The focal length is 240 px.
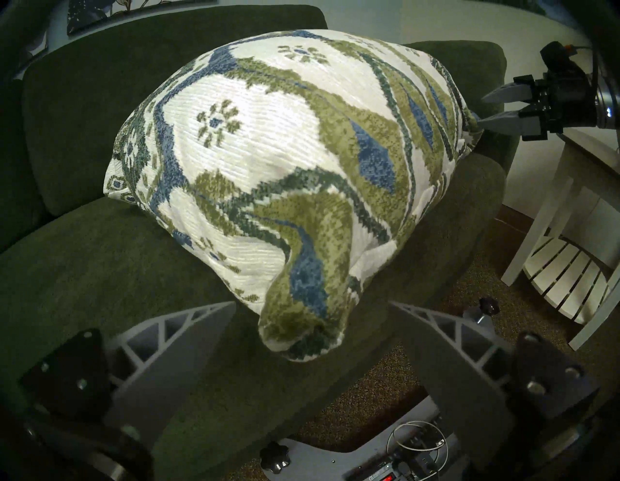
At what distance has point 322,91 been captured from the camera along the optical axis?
12.3 cm

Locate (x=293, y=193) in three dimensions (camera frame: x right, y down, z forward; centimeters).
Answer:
(-0.7, -2.1, 10.2)

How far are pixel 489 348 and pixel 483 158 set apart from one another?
24.86 inches

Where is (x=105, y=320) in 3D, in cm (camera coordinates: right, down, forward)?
(-21.4, 8.3, 21.2)

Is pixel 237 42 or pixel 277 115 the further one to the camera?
pixel 237 42

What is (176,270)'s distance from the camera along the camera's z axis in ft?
0.878

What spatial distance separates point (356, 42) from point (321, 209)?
178 mm

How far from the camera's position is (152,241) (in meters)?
0.307

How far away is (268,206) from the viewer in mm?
117

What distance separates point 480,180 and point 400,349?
54.0 centimetres

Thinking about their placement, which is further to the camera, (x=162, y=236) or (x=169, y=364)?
(x=162, y=236)

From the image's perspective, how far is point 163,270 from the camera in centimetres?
26.7

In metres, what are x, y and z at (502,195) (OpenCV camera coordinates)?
(0.476, -0.114, 0.521)

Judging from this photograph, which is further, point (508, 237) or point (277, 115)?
point (508, 237)

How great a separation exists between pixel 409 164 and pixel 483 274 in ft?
3.405

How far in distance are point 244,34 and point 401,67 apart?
652 millimetres

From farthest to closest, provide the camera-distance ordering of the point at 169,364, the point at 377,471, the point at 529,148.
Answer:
the point at 529,148, the point at 377,471, the point at 169,364

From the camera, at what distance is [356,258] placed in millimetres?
121

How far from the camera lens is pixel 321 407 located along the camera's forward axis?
19.85 inches

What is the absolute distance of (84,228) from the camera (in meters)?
0.344

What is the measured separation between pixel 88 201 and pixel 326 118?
673mm

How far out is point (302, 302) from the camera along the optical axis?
0.095m

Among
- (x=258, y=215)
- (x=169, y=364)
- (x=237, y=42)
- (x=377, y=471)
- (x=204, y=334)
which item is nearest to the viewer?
(x=169, y=364)
